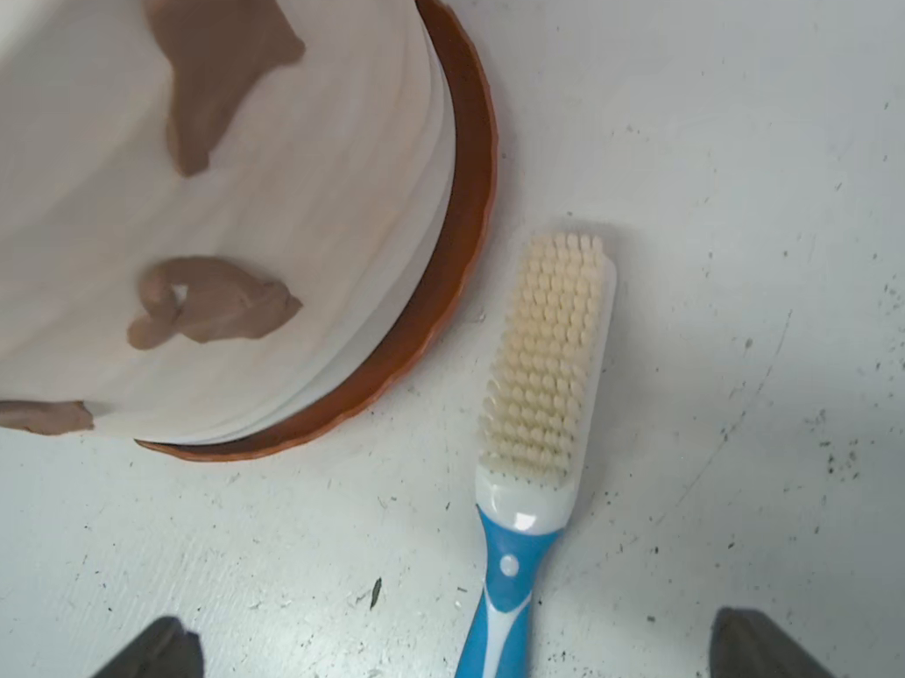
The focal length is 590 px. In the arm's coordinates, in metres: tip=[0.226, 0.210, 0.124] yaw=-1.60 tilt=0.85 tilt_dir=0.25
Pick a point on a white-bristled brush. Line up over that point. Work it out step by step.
White-bristled brush: at (544, 385)
Going straight down, the gripper lands at: (517, 573)
Error right in the image ≈ 0.013 m
Error up in the image ≈ 0.052 m
Image right, in the arm's axes = (cos(yaw), sin(yaw)) = (cos(-1.60), sin(-1.60)) = (-0.029, -1.000)
Image up, in the arm's axes = (-sin(yaw), cos(yaw)) = (1.000, -0.029)
Move = error right * image right + error up * image up = 0.013 * (-0.029, -1.000) + 0.052 * (1.000, -0.029) = (0.052, -0.015) m
New position = tip + move = (0.226, 0.210) + (0.052, -0.015) = (0.278, 0.195) m
Distance to move = sqrt(0.052^2 + (-0.015)^2) = 0.054 m
Lined up before moving (within 0.02 m)? 0.054 >= 0.02, so no
